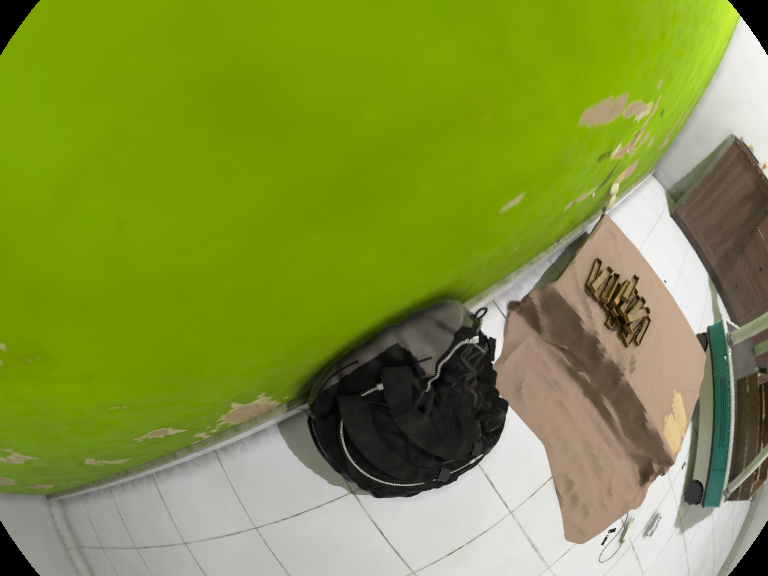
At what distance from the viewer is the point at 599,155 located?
32.2cm

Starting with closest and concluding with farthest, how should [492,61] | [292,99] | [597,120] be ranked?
[292,99] < [492,61] < [597,120]

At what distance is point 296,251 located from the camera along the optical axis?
0.552ft

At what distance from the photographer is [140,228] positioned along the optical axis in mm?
86

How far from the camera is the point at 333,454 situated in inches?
16.69

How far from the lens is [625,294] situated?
0.571 metres

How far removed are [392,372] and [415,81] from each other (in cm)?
35.8

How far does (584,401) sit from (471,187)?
2.577ft

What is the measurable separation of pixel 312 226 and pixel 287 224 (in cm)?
1.8

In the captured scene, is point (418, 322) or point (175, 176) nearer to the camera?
point (175, 176)

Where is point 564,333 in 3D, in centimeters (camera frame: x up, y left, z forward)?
(-12.9, -51.2, 64.3)

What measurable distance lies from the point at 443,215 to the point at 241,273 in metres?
0.172

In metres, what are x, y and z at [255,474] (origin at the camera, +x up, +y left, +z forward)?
(-0.477, 0.329, 0.523)

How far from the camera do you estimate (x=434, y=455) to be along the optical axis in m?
0.444

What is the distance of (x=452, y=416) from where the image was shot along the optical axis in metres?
0.439

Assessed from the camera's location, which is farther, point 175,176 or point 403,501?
point 403,501

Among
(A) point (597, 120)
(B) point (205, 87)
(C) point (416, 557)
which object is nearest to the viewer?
(B) point (205, 87)

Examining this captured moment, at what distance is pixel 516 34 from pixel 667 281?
151.8 cm

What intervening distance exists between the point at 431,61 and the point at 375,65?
0.031 m

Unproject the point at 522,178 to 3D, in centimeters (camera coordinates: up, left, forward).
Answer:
(11.9, -15.0, 25.1)

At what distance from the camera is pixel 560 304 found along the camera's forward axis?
62.6 centimetres

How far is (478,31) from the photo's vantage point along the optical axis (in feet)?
0.284
